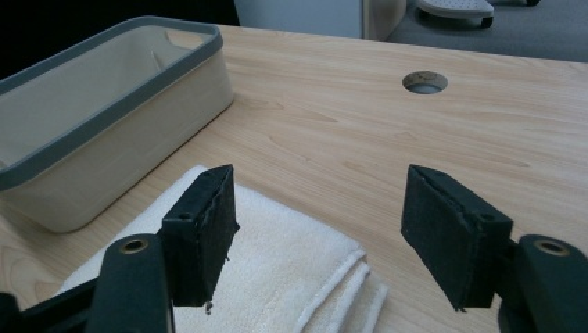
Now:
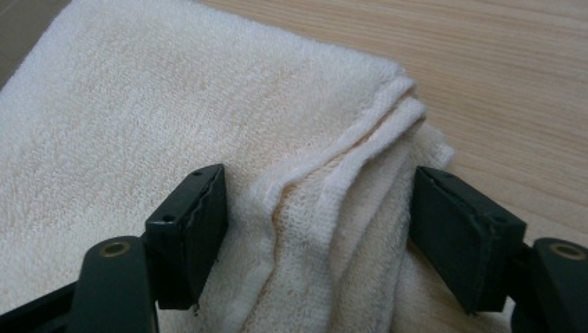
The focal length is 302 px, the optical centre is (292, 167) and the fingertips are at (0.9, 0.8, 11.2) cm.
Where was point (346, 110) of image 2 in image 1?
[335, 259]
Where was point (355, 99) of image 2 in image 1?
[340, 255]
